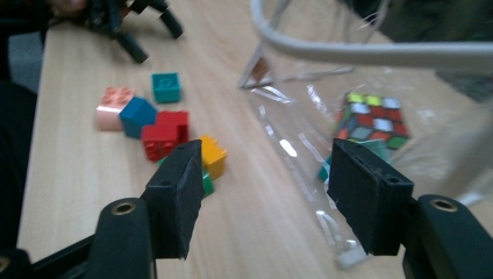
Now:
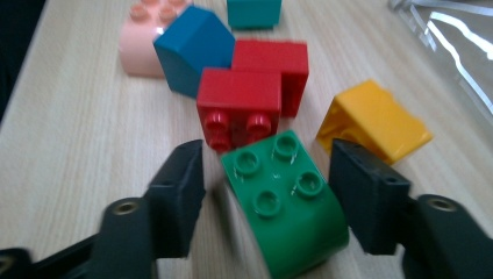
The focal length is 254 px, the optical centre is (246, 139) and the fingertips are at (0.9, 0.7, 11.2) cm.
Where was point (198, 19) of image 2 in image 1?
[138, 103]
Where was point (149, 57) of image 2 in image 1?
[113, 121]
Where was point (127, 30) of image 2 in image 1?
[100, 108]
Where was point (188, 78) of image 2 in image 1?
[136, 130]
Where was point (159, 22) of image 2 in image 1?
[117, 103]
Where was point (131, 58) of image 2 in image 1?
[104, 122]
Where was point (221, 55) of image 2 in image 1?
[151, 119]
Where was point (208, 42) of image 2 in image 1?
[144, 113]
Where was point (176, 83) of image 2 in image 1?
[130, 132]
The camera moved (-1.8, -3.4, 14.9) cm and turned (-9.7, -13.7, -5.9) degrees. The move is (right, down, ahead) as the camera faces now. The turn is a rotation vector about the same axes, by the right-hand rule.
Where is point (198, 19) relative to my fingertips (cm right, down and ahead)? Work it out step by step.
Match in image 1: (138, 103)
Lens distortion: small
With the camera's turn undone = (138, 103) rotated by (9.7, 13.7, 5.9) degrees = (208, 54)
Shift in y = 54 - 19 = 35 px
Pixels from centre = 54 - 139 = -85 px
Depth = (focal length * move down - pixels from centre * move ahead) / shift = (254 * (-3.4) - (-85) * 14.9) / 35 = (-863.6 - (-1266.5)) / 35 = 402.9 / 35 = 11.5 cm
Right of the camera = (x - centre x) * depth / focal length = (198 - 246) * 11.5 / 254 = -2.2 cm
Down from the camera = (y - centre y) * depth / focal length = (19 - 139) * 11.5 / 254 = -5.4 cm
From the fingertips = (right, down, depth) - fingertips = (-2.2, -5.4, 11.5) - (0.9, 0.7, 11.2) = (-3.1, -6.1, 0.3) cm
Between the fingers? no
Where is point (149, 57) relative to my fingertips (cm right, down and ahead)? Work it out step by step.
Match in image 1: (113, 121)
Lens distortion: small
With the camera's turn undone = (113, 121) rotated by (9.7, 13.7, 5.9) degrees = (185, 70)
Shift in x = 185 - 149 = 36 px
Pixels from centre = 185 - 246 = -61 px
Depth = (focal length * move right - pixels from centre * move ahead) / shift = (254 * (-1.8) - (-61) * 14.9) / 36 = (-457.2 - (-908.9)) / 36 = 451.7 / 36 = 12.5 cm
Right of the camera = (x - centre x) * depth / focal length = (149 - 246) * 12.5 / 254 = -4.8 cm
Down from the camera = (y - centre y) * depth / focal length = (57 - 139) * 12.5 / 254 = -4.0 cm
From the fingertips = (right, down, depth) - fingertips = (-4.8, -4.0, 12.5) - (0.9, 0.7, 11.2) = (-5.7, -4.7, 1.3) cm
Between the fingers? no
